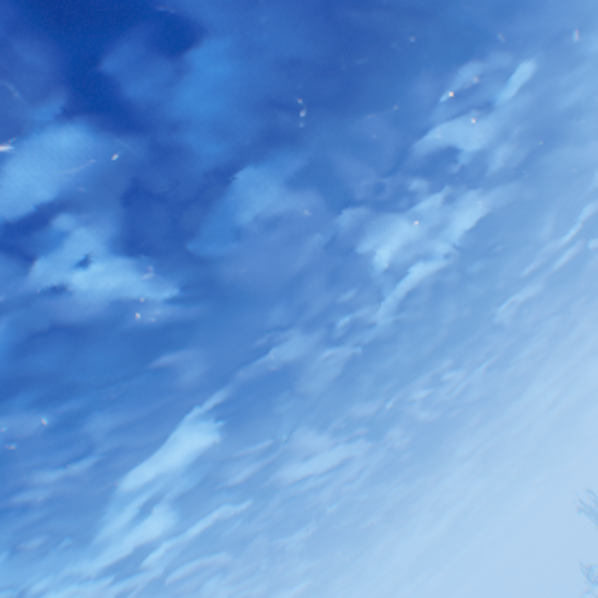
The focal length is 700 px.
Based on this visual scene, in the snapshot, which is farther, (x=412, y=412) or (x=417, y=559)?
(x=417, y=559)

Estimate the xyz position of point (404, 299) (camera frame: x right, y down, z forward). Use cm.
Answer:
(252, -12, 1699)

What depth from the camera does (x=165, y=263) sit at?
10.7 m

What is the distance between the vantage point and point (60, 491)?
1432cm

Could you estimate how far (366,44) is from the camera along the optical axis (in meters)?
9.49

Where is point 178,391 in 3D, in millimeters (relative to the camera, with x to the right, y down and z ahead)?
(-2312, 1649, 14007)

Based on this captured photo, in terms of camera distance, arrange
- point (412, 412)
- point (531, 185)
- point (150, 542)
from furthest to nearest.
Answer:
1. point (412, 412)
2. point (150, 542)
3. point (531, 185)

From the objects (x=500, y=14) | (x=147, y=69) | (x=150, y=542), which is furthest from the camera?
(x=150, y=542)

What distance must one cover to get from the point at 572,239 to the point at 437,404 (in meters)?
7.77

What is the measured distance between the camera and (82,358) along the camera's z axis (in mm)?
11386

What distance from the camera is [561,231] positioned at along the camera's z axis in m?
19.9

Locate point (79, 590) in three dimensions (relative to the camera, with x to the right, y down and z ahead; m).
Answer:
(-5.38, 6.94, 18.79)

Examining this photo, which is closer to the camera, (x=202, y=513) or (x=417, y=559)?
(x=202, y=513)

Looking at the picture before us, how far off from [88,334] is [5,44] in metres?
5.31

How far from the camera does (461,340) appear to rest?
21.9 m

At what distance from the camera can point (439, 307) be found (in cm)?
1877

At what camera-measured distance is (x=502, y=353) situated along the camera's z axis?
25760 millimetres

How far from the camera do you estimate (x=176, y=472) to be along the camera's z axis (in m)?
16.8

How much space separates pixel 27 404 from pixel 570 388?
33.4 m

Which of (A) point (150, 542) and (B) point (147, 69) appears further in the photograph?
(A) point (150, 542)

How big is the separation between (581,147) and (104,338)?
11878mm

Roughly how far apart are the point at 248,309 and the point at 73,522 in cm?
629

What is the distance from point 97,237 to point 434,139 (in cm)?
631
